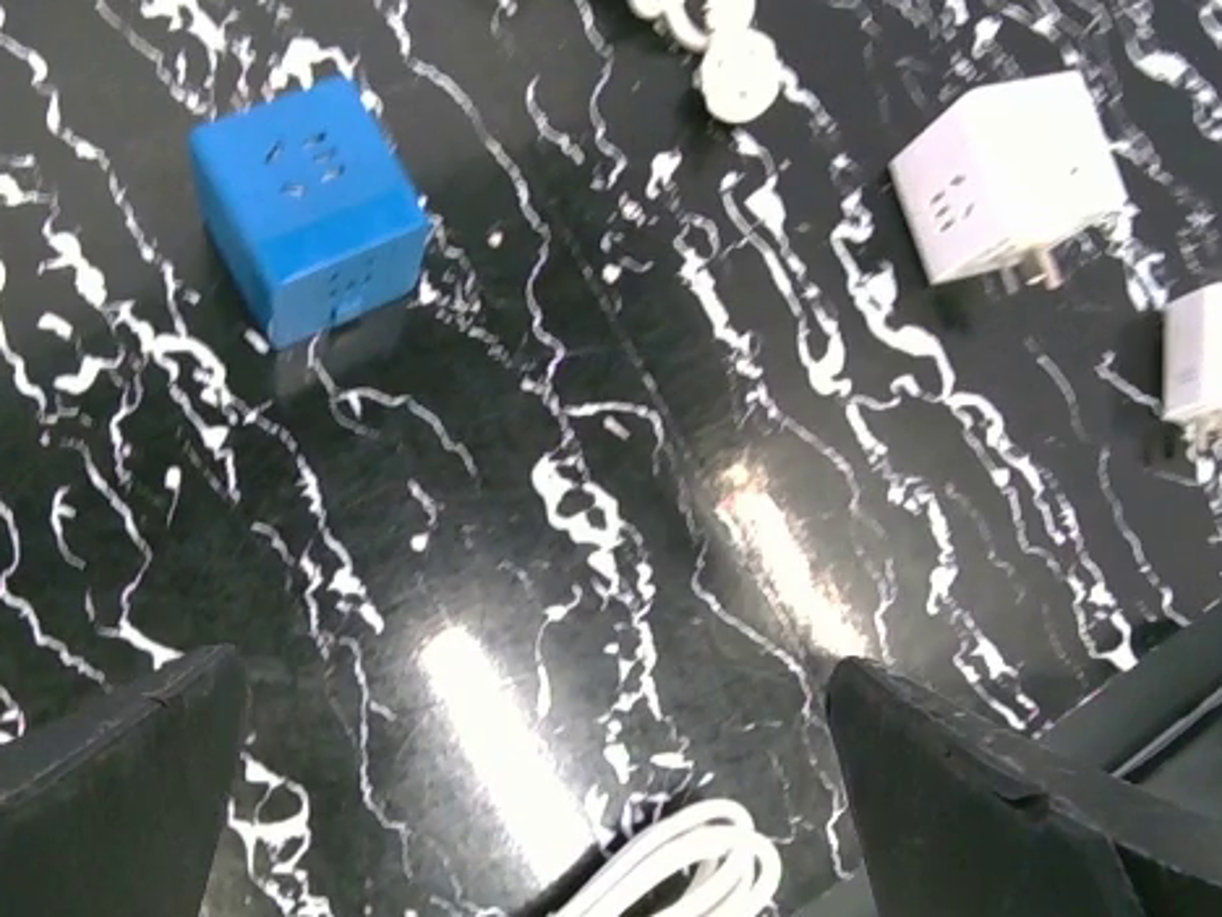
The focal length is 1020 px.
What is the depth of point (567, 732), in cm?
38.2
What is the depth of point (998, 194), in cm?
39.9
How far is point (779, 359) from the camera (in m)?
0.43
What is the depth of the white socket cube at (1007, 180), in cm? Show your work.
True size ~ 7.2 cm
Edges: (974, 89), (1035, 256)
Apparent size = sqrt((1035 - 974)**2 + (256 - 89)**2) = 178 px
Depth = focal length * true size / apparent size = 1020 * 7.2 / 178 = 41.3 cm
